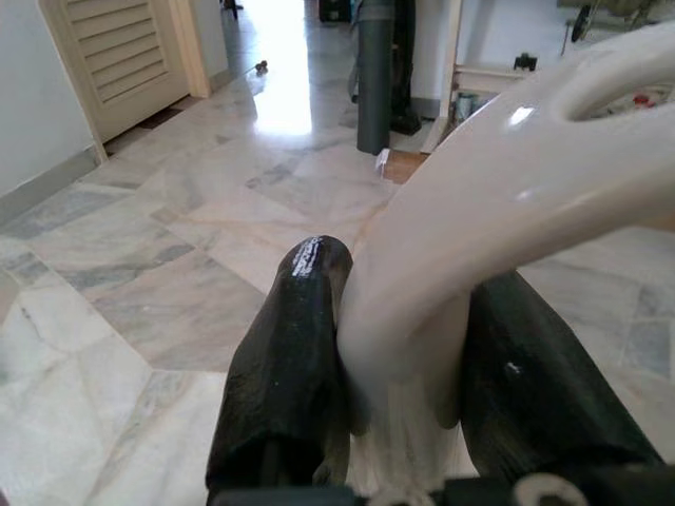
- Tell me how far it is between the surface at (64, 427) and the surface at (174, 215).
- approximately 672 mm
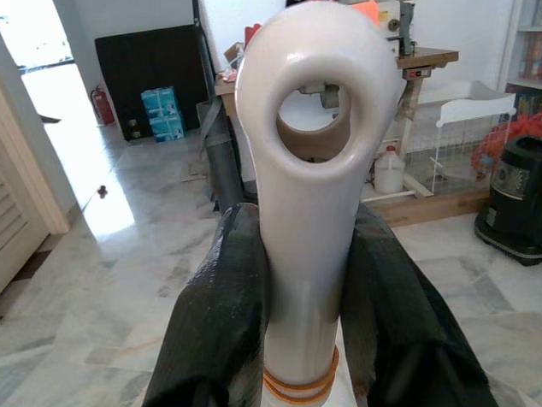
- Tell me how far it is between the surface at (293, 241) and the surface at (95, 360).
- approximately 1267 mm
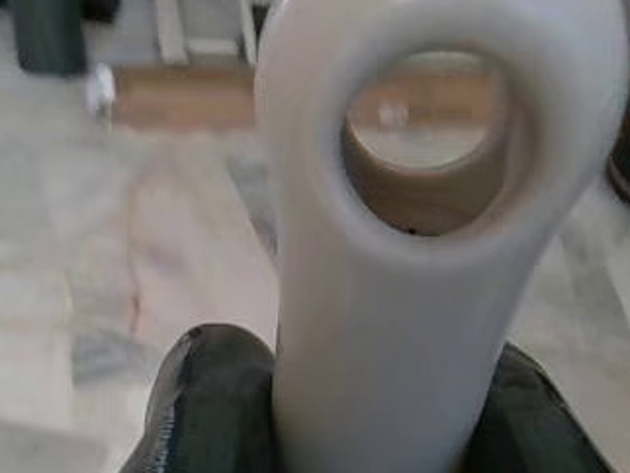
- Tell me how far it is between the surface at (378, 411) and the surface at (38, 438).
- approximately 944 mm
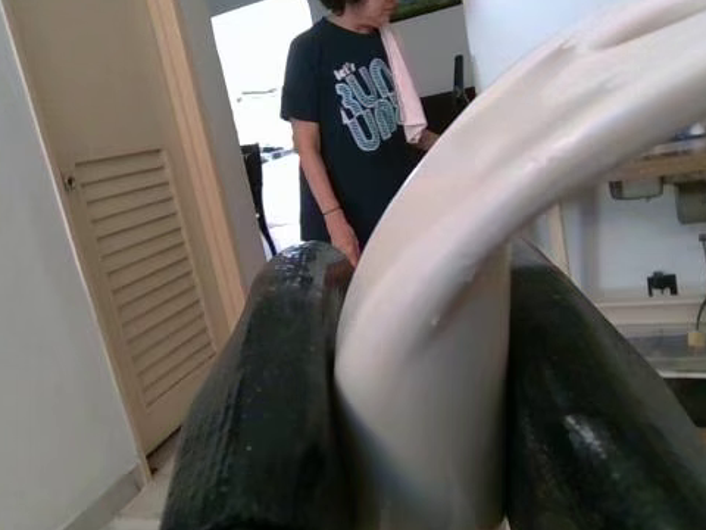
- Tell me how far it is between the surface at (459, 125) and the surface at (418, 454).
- approximately 37 mm
